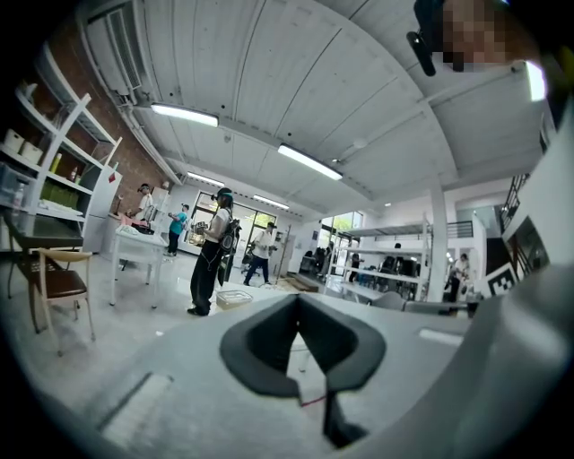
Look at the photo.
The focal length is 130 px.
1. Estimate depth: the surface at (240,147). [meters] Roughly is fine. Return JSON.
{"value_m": 2.48}
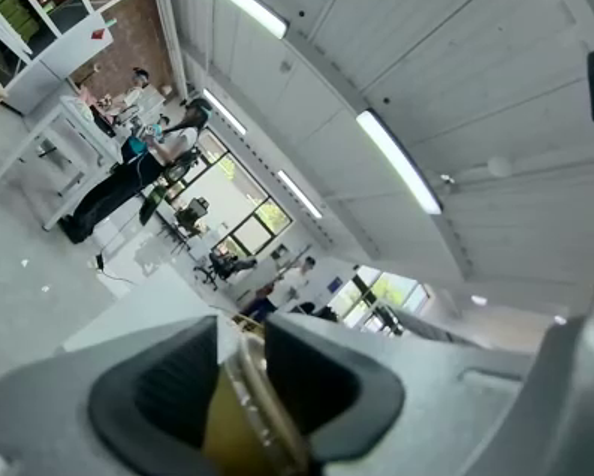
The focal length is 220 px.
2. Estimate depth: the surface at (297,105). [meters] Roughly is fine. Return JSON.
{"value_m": 2.84}
